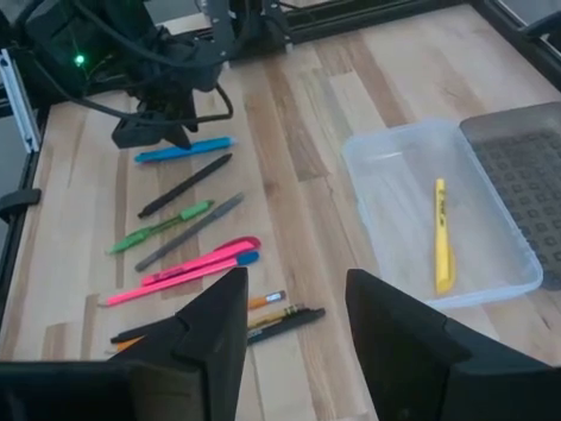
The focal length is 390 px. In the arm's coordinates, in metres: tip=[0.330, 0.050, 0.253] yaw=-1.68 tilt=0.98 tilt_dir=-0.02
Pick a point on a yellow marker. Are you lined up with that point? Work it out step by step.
Yellow marker: pixel (443, 251)
Going straight down, the gripper lands at: (318, 418)
Gap right in the picture ≈ 0.136 m
Gap up in the picture ≈ 0.144 m
Picture right, in the arm's axes = (cos(yaw), sin(yaw)) = (cos(-1.68), sin(-1.68)) = (-0.109, -0.994)
Picture up, in the arm's axes = (-sin(yaw), cos(yaw)) = (0.994, -0.109)
Move = gap right × picture right + gap up × picture up = 0.136 × (-0.109, -0.994) + 0.144 × (0.994, -0.109) = (0.128, -0.151) m
Goal = tip + move = (0.330, 0.050) + (0.128, -0.151) = (0.458, -0.101) m
Distance to move = √(0.128² + (-0.151)²) = 0.198 m
Lined up (within 0.02 m)? 0.198 ≥ 0.02, so no
